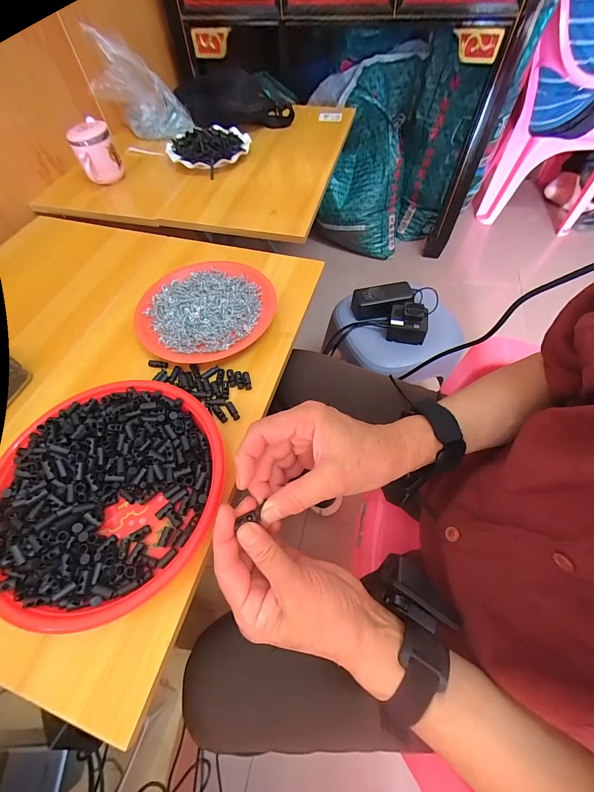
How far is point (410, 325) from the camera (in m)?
0.643
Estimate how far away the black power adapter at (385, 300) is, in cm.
70.2
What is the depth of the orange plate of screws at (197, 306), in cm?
44.9
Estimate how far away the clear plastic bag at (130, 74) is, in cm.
72.8
